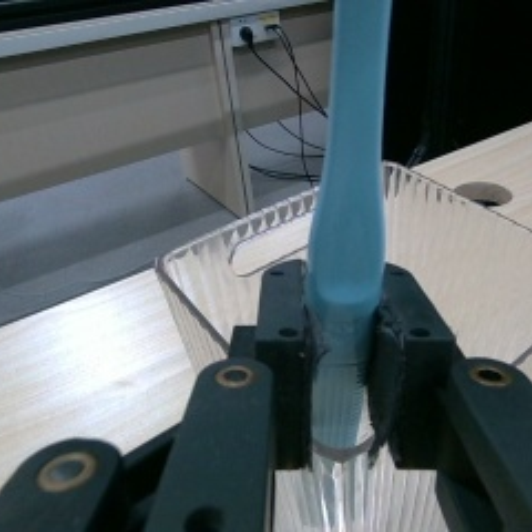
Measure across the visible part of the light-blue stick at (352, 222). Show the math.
True size ≈ 1.2 cm
Opposite edges: (312, 220), (381, 225)
Apparent size = √((381 − 312)² + (225 − 220)²) = 69 px
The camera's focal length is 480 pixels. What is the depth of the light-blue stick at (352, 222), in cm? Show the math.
Distance from the camera = focal length × true size / apparent size = 480 × 1.2 / 69 = 8.3 cm
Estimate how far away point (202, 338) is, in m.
0.138
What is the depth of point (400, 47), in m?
1.376
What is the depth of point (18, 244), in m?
1.853
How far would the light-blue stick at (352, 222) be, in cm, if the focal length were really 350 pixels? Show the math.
Distance from the camera = focal length × true size / apparent size = 350 × 1.2 / 69 = 6.1 cm
